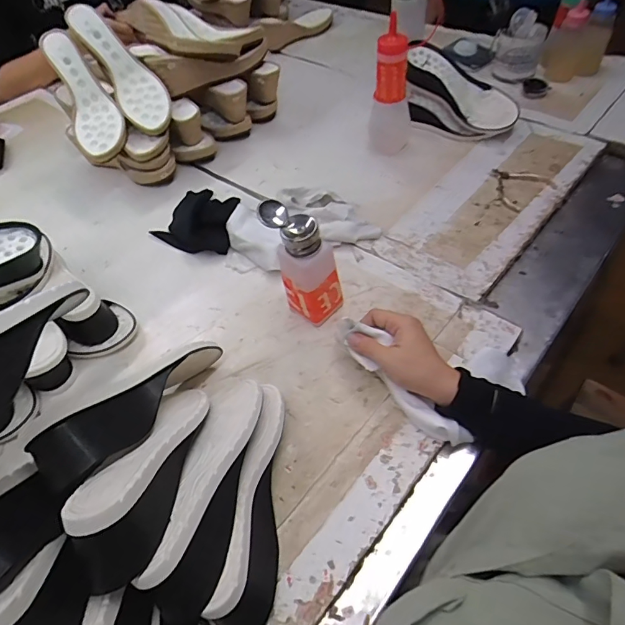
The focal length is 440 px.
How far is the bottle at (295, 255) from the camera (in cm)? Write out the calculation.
Opposite edges: (274, 200), (318, 325)
Actual size ≈ 15.7 cm
Size in the image = √((318 − 274)² + (325 − 200)²) = 133 px
Depth = focal length × actual size / size in the image = 440 × 15.7 / 133 = 51.9 cm
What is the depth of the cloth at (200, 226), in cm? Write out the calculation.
Opposite edges: (149, 233), (228, 233)
Actual size ≈ 12.5 cm
Size in the image = 228 − 149 = 79 px
Depth = focal length × actual size / size in the image = 440 × 12.5 / 79 = 69.6 cm
